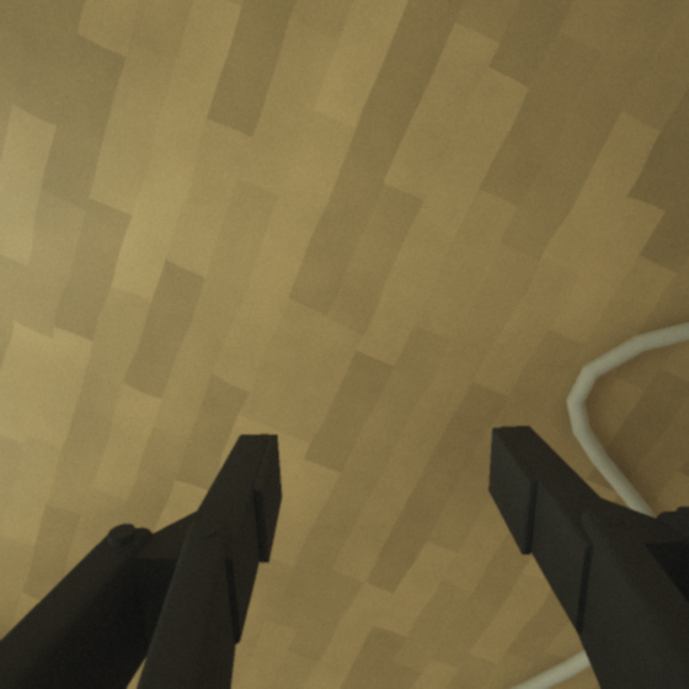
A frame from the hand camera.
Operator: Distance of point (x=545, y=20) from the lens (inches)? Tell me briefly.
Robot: In this image, the depth of point (x=545, y=20) is roughly 5.7 inches.
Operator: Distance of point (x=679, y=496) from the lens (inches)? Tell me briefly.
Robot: In this image, the depth of point (x=679, y=496) is roughly 7.5 inches.
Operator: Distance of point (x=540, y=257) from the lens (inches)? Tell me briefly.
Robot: In this image, the depth of point (x=540, y=257) is roughly 6.5 inches.
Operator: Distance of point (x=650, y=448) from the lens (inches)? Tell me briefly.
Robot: In this image, the depth of point (x=650, y=448) is roughly 7.3 inches.
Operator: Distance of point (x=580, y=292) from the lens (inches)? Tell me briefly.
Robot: In this image, the depth of point (x=580, y=292) is roughly 6.6 inches.
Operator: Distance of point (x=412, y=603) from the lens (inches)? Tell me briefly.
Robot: In this image, the depth of point (x=412, y=603) is roughly 8.3 inches.
